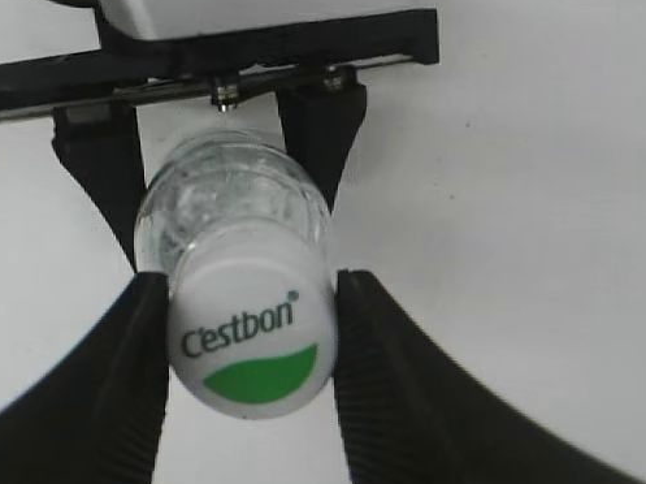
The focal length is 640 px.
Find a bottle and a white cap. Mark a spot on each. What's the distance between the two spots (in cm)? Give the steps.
Bottle: pixel (264, 301), depth ~ 10.4 cm
White cap: pixel (252, 333), depth ~ 10.6 cm
Gap across the image ~ 0.6 cm
Depth gap = 10.6 - 10.4 = 0.2 cm
Distance = sqrt(gap across the image**2 + depth gap**2) = sqrt(0.6**2 + 0.2**2) = 0.6 cm
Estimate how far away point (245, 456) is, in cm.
30.6
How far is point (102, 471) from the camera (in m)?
0.073
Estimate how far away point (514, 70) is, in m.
0.295
